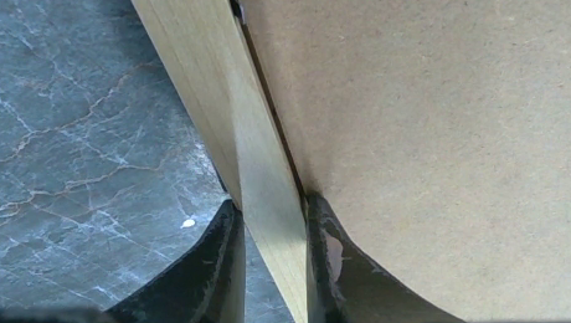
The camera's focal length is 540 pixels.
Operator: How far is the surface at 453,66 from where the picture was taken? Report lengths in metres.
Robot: About 0.129 m.
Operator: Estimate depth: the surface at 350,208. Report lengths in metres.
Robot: About 0.165 m.
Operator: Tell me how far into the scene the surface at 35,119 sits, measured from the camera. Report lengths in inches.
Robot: About 4.8 in.
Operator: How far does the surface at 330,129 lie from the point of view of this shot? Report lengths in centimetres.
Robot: About 13.9 cm.
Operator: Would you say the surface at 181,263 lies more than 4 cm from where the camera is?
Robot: Yes.
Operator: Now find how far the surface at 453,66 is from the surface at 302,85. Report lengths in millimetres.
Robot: About 37 mm.
